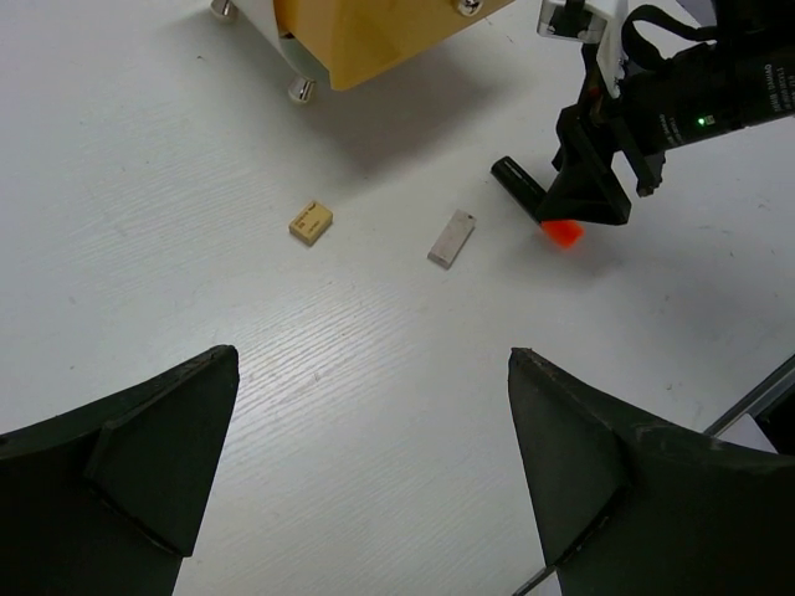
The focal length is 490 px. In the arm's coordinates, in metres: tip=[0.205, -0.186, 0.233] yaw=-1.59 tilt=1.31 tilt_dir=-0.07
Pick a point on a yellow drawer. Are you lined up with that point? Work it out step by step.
Yellow drawer: pixel (360, 37)
Where the gripper would land if it went straight down: (320, 449)
Error right in the picture ≈ 0.001 m
Error up in the picture ≈ 0.246 m
Picture right, in the arm's axes = (cos(yaw), sin(yaw)) = (cos(-1.59), sin(-1.59)) = (-0.019, -1.000)
Picture up, in the arm's axes = (-sin(yaw), cos(yaw)) = (1.000, -0.019)
Move = error right · picture right + error up · picture up = 0.001 · (-0.019, -1.000) + 0.246 · (1.000, -0.019) = (0.246, -0.006) m
Target = tip + move = (0.205, -0.186) + (0.246, -0.006) = (0.451, -0.192) m
Distance to move = √(0.246² + (-0.006)²) = 0.246 m
Lined up (within 0.02 m)? 0.246 ≥ 0.02, so no
